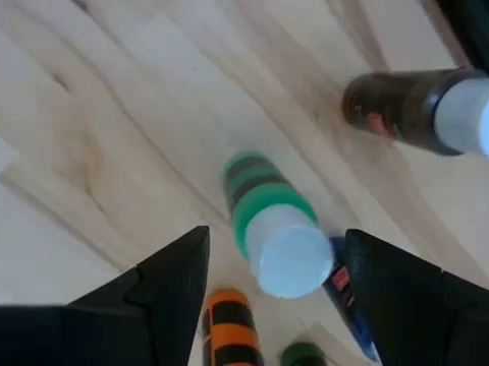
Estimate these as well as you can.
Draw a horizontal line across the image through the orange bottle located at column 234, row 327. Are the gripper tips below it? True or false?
False.
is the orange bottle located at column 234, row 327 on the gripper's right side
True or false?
False.
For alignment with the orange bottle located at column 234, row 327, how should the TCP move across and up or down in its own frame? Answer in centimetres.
left: 1.9, down: 8.7
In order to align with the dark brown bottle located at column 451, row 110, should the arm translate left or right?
right
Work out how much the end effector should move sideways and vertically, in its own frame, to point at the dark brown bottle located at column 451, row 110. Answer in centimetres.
right: 6.4, up: 3.9
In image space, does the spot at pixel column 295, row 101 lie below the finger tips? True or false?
False.
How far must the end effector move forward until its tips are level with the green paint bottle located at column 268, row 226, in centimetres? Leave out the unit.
0.6
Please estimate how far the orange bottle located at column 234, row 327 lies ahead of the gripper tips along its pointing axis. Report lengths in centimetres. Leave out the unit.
5.2
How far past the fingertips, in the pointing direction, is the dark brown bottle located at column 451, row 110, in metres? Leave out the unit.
0.027
